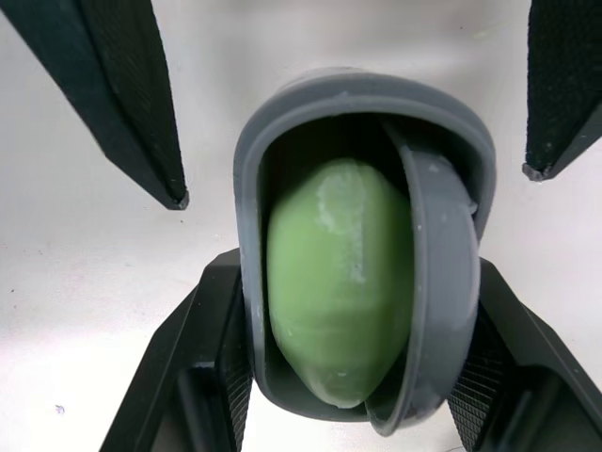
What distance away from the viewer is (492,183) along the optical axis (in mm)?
70

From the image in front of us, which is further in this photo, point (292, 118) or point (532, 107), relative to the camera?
point (532, 107)

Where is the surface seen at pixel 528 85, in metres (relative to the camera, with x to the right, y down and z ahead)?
(0.048, -0.030, 0.077)

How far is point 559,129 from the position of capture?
0.237ft

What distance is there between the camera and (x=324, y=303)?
0.056m

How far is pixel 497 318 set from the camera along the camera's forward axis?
0.060 meters

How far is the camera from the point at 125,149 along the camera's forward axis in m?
0.067

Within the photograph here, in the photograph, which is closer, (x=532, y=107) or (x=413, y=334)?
(x=413, y=334)

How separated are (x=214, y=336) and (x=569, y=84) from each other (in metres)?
0.080

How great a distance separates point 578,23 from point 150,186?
85mm

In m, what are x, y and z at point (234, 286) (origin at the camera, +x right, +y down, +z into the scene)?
(-0.012, 0.011, 0.067)

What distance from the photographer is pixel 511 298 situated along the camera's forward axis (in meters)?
0.066

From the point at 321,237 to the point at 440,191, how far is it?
1.9 cm

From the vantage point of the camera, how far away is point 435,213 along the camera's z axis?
5.4 cm

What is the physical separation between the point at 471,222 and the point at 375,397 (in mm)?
36

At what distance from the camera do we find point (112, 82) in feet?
0.192

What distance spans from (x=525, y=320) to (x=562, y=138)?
38mm

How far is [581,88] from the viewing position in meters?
0.067

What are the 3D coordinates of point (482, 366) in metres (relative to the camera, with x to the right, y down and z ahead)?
(0.030, 0.023, 0.061)
